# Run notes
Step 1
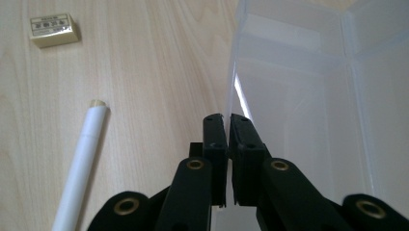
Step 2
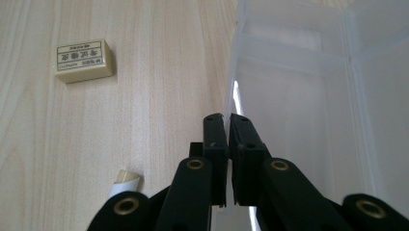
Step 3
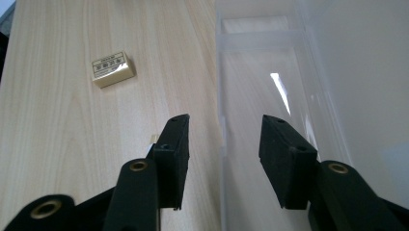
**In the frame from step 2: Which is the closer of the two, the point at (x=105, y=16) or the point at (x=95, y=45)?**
the point at (x=95, y=45)

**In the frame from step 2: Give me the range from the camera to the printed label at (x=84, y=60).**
131mm

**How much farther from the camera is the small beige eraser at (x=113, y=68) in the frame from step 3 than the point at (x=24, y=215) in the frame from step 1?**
40mm

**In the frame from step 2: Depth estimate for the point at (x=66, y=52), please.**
131mm

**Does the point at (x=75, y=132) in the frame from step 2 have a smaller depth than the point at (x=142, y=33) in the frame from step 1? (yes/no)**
yes

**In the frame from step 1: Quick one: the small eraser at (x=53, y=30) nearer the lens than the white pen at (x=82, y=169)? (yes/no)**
no

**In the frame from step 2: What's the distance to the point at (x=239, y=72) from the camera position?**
141mm

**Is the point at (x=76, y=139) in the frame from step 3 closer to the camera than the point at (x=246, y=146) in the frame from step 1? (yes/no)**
no

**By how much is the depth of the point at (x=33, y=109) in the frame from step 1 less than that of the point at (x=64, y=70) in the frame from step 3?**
36mm

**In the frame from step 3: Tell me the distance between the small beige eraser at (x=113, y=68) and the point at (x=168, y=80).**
46mm

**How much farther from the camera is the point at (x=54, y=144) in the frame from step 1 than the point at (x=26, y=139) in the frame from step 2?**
27mm

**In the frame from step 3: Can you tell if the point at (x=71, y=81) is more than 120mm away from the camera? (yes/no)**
yes

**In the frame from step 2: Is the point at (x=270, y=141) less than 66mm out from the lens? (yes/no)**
no

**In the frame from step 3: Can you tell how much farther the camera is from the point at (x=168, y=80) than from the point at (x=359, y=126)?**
44mm

